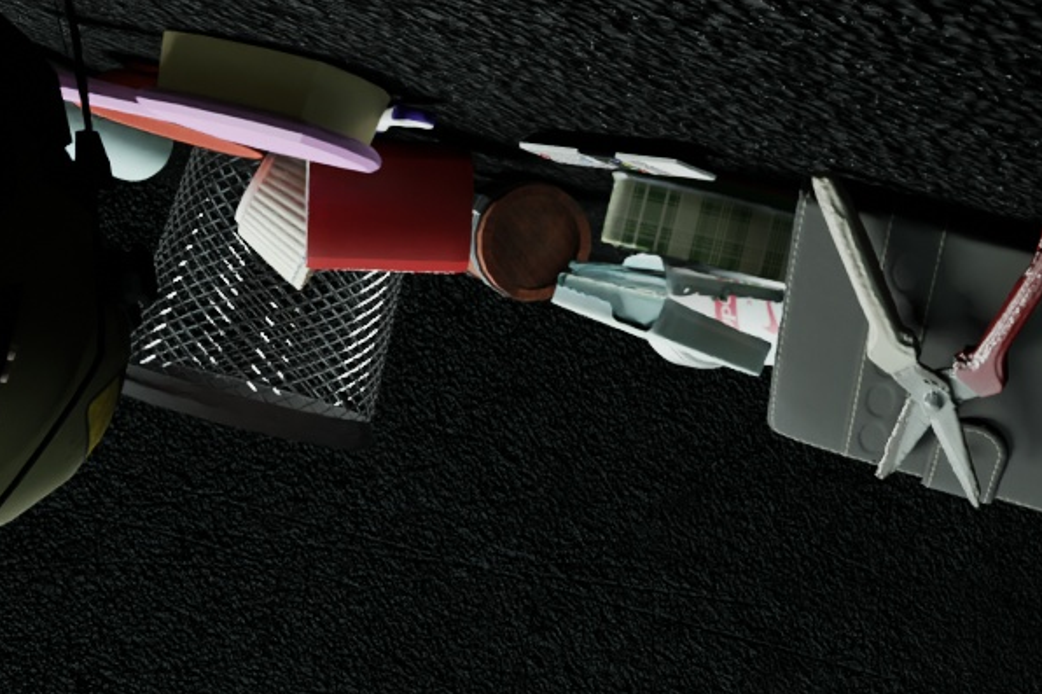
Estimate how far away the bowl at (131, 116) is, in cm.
104.9
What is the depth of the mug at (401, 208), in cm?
99.3
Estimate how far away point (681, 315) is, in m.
0.851
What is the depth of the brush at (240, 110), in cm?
86.6
